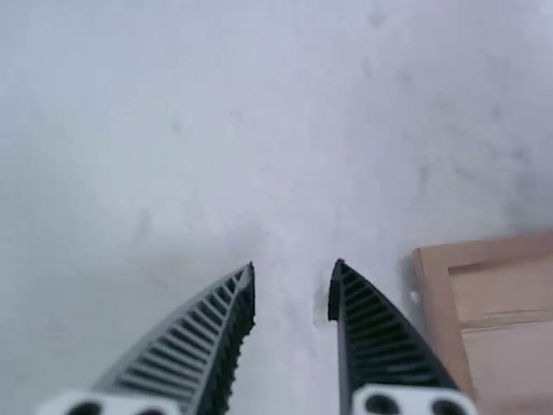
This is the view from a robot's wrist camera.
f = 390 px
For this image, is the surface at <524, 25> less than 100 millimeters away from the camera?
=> No.
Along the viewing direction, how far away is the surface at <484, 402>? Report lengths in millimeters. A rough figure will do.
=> 143 millimeters.
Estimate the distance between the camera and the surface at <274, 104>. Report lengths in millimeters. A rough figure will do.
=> 179 millimeters.
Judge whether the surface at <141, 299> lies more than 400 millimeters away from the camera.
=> No.
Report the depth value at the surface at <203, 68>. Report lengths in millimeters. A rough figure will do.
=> 186 millimeters.
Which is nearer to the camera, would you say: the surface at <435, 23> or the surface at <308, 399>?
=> The surface at <308, 399>.
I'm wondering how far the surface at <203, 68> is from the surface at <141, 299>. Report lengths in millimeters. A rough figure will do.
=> 109 millimeters.
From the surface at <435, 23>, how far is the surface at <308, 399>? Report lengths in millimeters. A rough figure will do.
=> 176 millimeters.
